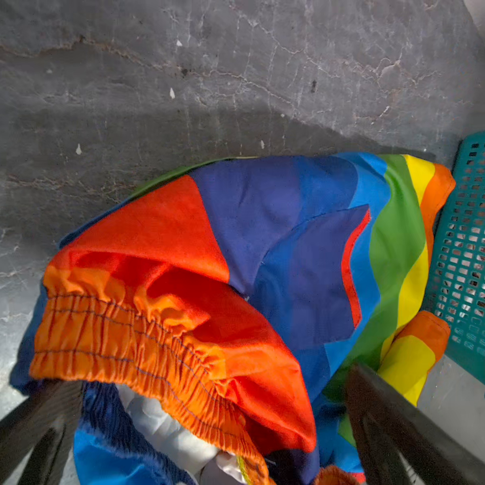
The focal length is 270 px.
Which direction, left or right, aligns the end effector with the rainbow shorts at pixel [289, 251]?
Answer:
That's right.
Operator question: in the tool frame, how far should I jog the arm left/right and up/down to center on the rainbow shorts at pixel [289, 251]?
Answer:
It's 62 mm right and 23 mm down.
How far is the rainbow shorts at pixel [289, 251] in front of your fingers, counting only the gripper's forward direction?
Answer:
Looks like 126 mm.
